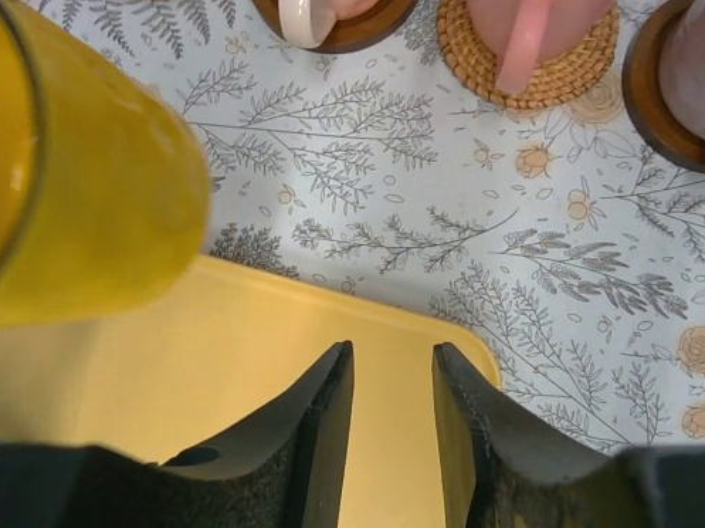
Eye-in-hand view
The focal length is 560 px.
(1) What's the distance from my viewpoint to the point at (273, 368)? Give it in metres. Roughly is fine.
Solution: 0.32
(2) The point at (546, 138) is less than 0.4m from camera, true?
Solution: Yes
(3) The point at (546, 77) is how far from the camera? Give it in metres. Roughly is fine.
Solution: 0.32
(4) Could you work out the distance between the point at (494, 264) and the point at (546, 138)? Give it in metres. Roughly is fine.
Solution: 0.08
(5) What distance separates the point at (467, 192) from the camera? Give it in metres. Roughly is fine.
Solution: 0.32
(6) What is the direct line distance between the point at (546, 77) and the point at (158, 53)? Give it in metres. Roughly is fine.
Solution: 0.23
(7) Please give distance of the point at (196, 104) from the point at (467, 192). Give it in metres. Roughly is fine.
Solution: 0.17
